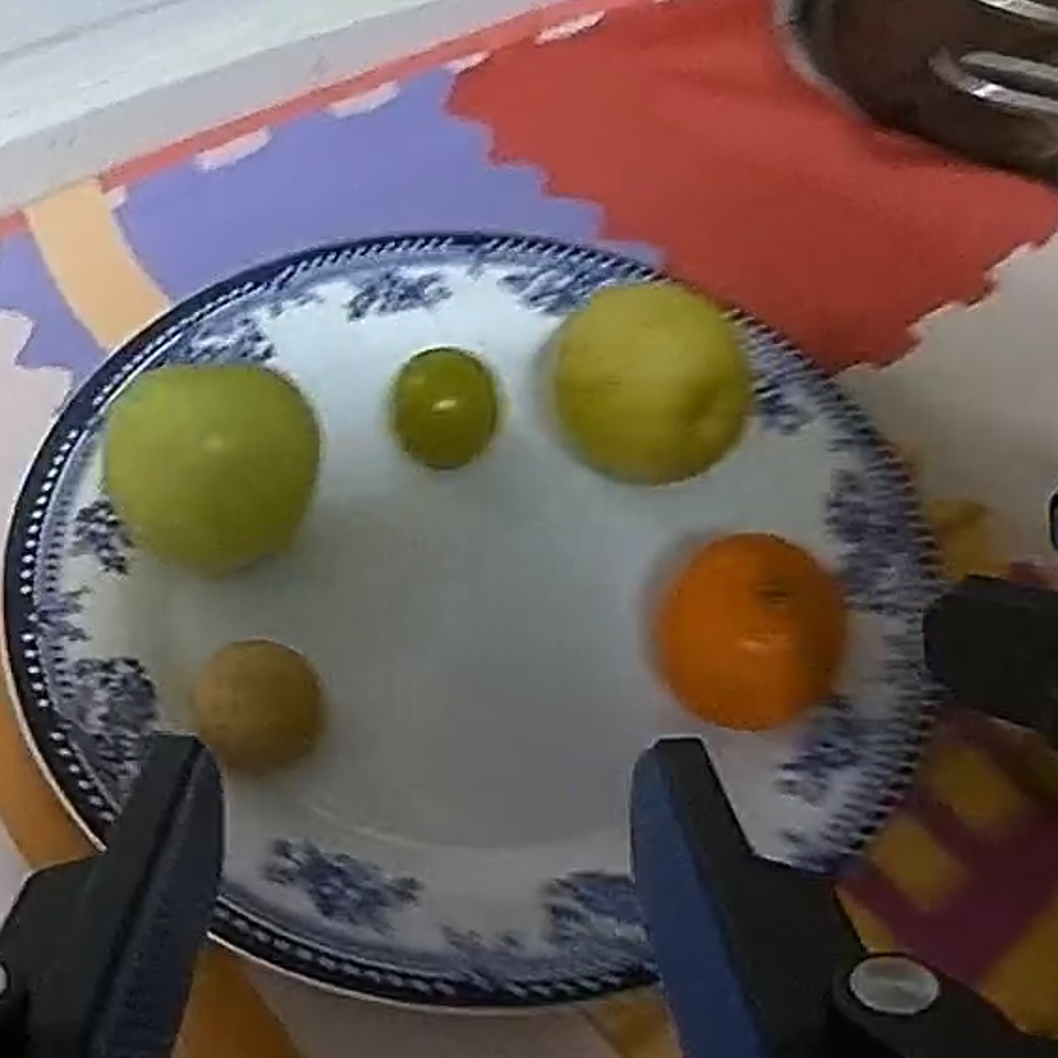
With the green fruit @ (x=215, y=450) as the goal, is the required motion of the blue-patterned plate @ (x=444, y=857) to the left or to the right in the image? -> left
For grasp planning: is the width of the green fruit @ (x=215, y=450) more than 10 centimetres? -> no
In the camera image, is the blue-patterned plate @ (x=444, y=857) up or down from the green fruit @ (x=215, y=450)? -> down
